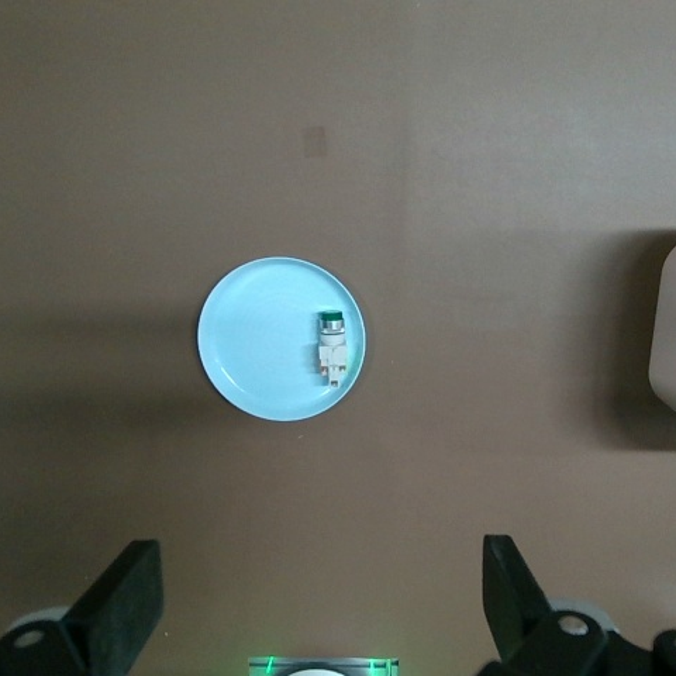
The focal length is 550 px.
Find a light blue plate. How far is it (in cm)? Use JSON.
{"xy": [259, 324], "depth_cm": 61.0}
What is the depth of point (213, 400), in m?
0.633
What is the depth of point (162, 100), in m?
0.562
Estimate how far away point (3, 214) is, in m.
0.588
